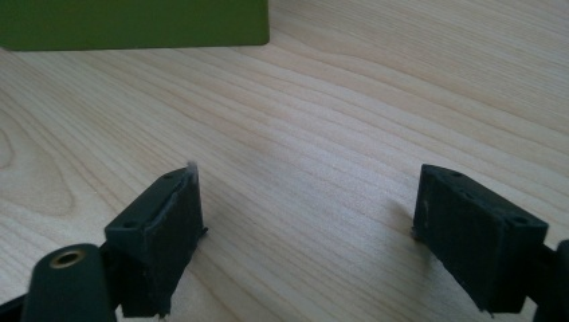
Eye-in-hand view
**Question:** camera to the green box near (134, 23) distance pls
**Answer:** 181 millimeters

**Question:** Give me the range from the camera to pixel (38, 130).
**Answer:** 171 millimeters

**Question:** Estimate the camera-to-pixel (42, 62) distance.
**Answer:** 197 millimeters

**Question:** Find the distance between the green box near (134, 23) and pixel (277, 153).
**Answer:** 124 millimeters

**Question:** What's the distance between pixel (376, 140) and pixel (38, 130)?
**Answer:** 197 millimeters

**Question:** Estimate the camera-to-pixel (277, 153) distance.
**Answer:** 159 millimeters

